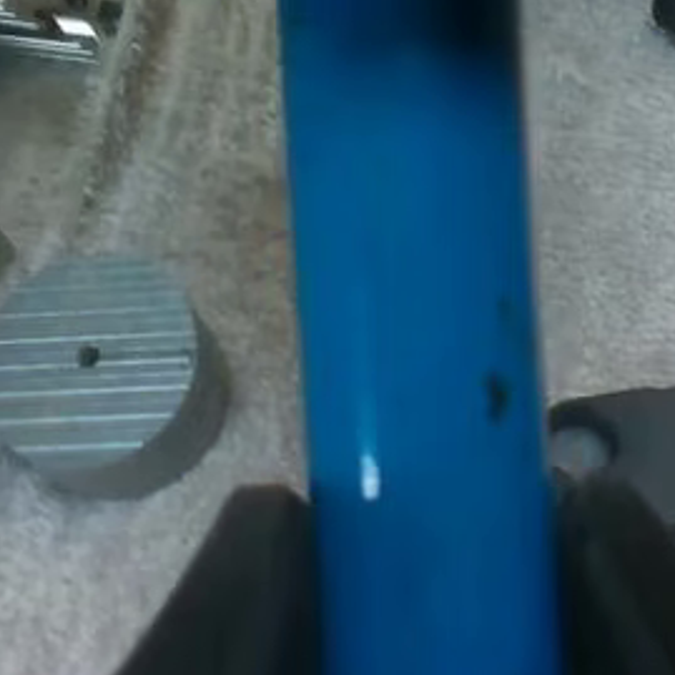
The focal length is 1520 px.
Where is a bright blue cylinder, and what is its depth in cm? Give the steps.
Pixel: (400, 11)
Edges: (296, 287), (531, 271)
Span in the image = √((531 − 296)² + (287 − 271)²) = 236 px
True span ≈ 1.4 cm
Distance from the camera = focal length × true span ÷ span in the image = 1520 × 1.4 ÷ 236 = 9.0 cm
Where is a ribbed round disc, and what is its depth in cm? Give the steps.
Pixel: (104, 392)
Edges: (45, 270), (154, 487)
Span in the image = √((154 − 45)² + (487 − 270)²) = 243 px
True span ≈ 5.4 cm
Distance from the camera = focal length × true span ÷ span in the image = 1520 × 5.4 ÷ 243 = 33.8 cm
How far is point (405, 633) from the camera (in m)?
0.089
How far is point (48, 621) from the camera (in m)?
0.333
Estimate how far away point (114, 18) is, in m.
0.398
